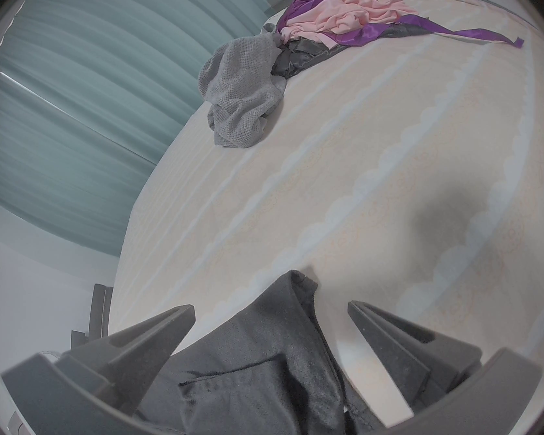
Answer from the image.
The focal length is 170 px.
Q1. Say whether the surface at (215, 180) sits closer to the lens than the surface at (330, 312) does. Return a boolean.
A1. False

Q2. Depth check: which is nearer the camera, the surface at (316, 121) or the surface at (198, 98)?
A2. Pretty sure it's the surface at (316, 121).

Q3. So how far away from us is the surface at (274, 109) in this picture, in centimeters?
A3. Close to 24.0 centimetres.

